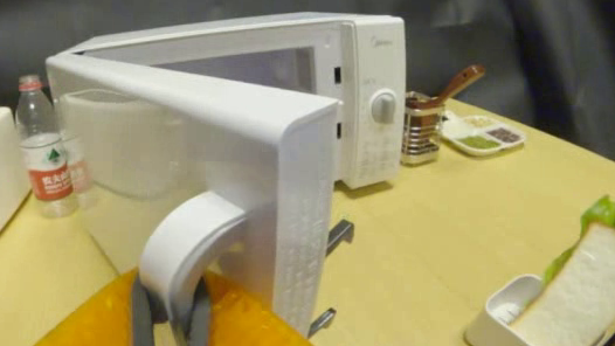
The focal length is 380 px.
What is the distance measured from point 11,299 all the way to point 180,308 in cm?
34.6

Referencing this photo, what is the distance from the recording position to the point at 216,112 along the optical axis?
4.97 inches

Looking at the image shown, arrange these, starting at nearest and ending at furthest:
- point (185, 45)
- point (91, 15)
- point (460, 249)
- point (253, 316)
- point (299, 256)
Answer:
1. point (253, 316)
2. point (299, 256)
3. point (185, 45)
4. point (460, 249)
5. point (91, 15)

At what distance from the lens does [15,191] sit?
464 millimetres

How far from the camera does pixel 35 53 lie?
556 mm

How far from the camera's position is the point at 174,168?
6.16 inches

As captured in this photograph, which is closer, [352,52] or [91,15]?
[352,52]

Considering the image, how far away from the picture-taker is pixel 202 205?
13.2cm

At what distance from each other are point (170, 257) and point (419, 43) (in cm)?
96.9

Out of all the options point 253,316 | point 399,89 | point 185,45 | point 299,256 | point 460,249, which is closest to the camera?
point 253,316

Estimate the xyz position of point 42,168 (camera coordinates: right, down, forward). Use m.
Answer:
(-0.373, 0.008, 0.439)

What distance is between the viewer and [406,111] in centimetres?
60.5

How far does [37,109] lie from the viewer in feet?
1.37

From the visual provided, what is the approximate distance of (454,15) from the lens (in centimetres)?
94.7

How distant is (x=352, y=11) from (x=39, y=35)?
720mm

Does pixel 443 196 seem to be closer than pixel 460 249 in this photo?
No

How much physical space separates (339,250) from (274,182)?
0.35 m

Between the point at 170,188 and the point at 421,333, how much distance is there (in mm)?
296

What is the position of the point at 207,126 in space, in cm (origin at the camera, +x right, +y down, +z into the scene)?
(-3.6, -1.9, 13.0)

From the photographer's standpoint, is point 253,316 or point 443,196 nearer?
point 253,316

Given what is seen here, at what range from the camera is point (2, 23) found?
494 millimetres

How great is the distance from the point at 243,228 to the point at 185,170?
4.2cm

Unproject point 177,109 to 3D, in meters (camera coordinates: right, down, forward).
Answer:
(-0.051, -0.028, 0.139)
